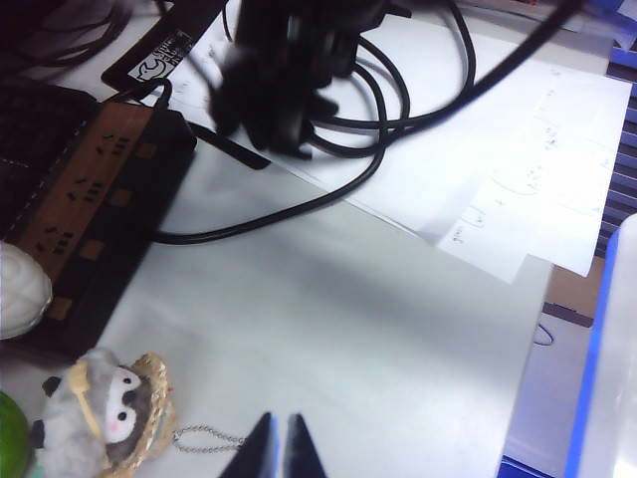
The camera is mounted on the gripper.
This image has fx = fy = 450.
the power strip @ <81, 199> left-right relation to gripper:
left
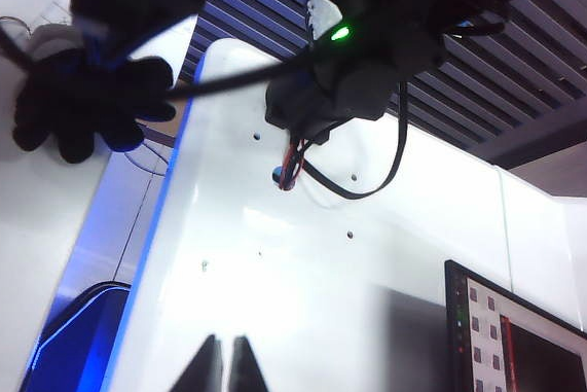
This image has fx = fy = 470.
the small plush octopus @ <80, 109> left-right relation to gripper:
left
